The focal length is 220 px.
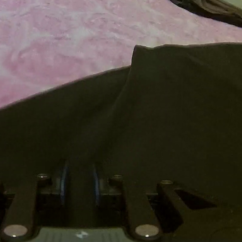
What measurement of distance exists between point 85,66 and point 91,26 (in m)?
0.124

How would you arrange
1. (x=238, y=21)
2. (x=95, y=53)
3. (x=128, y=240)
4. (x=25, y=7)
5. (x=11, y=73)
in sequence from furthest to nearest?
(x=238, y=21) → (x=25, y=7) → (x=95, y=53) → (x=11, y=73) → (x=128, y=240)

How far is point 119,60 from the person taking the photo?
28.9 cm

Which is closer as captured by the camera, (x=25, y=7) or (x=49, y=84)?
(x=49, y=84)

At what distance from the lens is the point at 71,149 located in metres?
0.147

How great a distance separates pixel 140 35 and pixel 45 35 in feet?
0.528

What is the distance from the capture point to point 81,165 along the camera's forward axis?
5.57 inches

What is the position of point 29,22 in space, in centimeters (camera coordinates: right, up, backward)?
(-14.6, 16.5, -31.7)

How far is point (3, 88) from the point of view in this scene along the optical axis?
20.7 cm

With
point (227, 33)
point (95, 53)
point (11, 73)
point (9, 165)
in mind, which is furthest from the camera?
point (227, 33)

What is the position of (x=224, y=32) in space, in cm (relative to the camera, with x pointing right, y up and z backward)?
(28.5, 22.6, -51.1)

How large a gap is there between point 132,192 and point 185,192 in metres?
0.023

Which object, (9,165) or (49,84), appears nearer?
(9,165)

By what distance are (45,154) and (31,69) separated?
139 mm

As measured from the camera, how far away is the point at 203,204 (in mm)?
82

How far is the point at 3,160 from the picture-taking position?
12.7 centimetres

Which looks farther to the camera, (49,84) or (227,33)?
(227,33)

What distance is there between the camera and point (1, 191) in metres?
0.082

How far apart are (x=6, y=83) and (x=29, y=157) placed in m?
0.118

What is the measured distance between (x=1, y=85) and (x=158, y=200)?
0.199 metres

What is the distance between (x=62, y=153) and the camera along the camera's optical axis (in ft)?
0.469

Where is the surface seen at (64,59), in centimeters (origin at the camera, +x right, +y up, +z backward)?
(-7.0, 7.7, -26.2)

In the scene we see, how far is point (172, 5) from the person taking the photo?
56.4 centimetres
